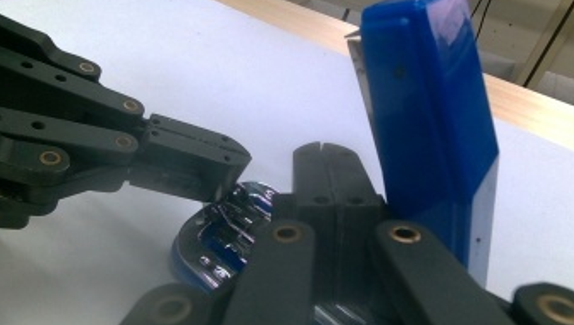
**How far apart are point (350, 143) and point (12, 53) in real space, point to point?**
6.6 inches.

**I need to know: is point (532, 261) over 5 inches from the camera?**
Yep.

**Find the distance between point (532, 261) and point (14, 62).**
8.8 inches.

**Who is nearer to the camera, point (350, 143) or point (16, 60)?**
Point (16, 60).

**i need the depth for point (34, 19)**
12.5 inches.

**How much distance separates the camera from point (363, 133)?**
9.2 inches.

